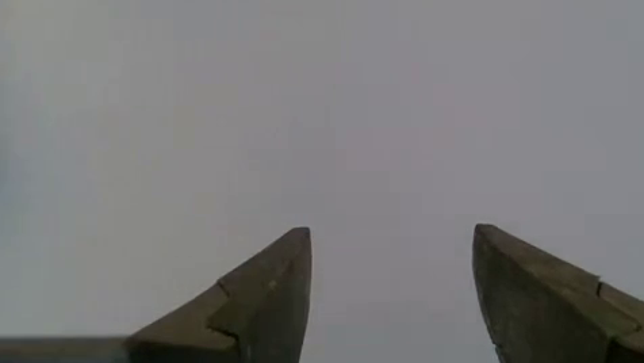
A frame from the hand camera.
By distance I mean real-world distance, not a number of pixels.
Could you work out the distance between pixel (314, 327) and pixel (26, 228)?
Answer:
approximately 6.7 inches
For this image, is pixel (376, 86) less than 15 inches away from the camera?
Answer:
yes
Pick the farther one: pixel (394, 301) or pixel (26, 228).
Answer:
pixel (26, 228)
Guess how far pixel (314, 327) is from the lens.
Answer:
approximately 7.9 inches
Which is closer: pixel (34, 123), pixel (401, 179)?
Answer:
pixel (401, 179)
How far back from the lens is pixel (107, 198)?
Answer:
approximately 9.7 inches
Estimate how far pixel (34, 123) lies from pixel (376, 86) in the physical scene.
Answer:
approximately 8.1 inches
How far is pixel (394, 301) to pixel (401, 179)?
Answer:
approximately 2.3 inches
